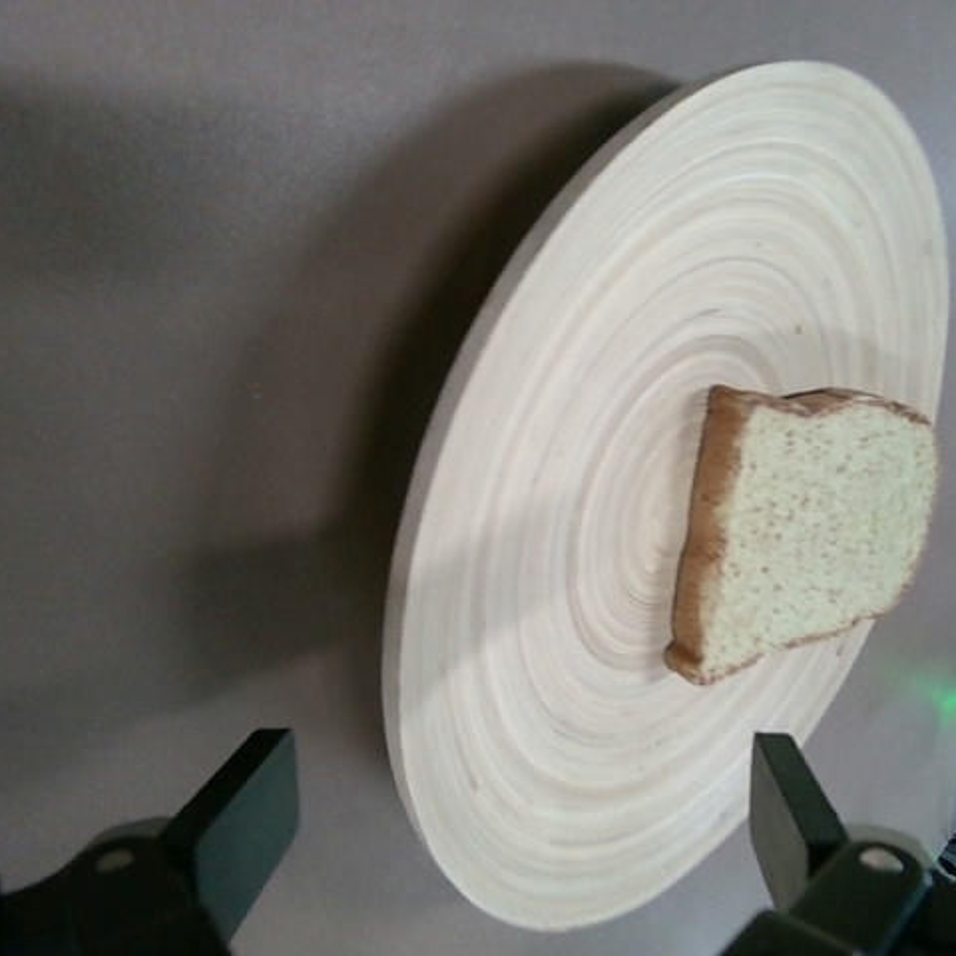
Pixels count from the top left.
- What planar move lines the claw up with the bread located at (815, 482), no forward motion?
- 109 mm right, 50 mm up
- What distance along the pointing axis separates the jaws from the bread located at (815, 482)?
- about 155 mm
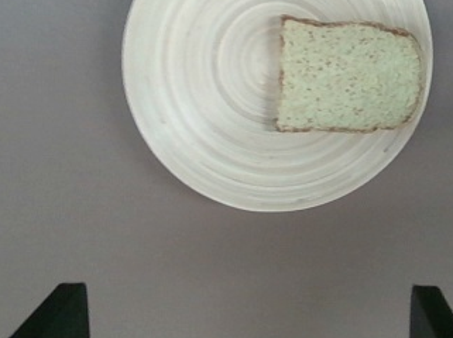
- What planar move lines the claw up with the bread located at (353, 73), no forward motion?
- 78 mm right, 66 mm up
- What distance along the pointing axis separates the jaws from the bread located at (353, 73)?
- about 382 mm
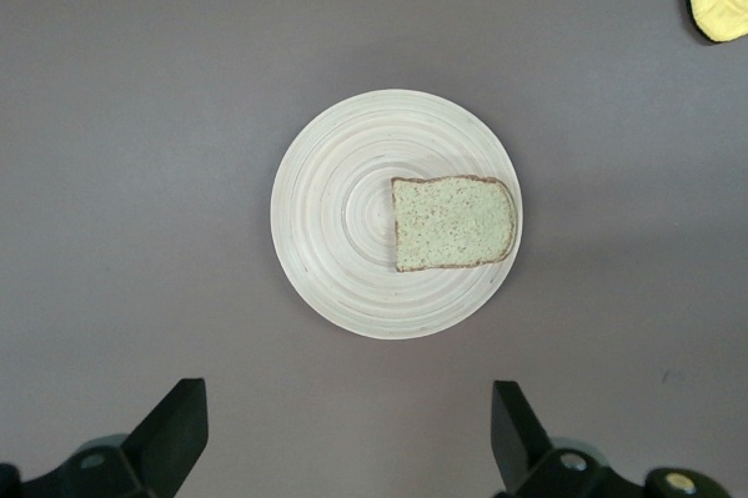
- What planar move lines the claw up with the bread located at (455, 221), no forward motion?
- 99 mm right, 32 mm up
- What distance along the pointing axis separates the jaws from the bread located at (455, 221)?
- about 415 mm
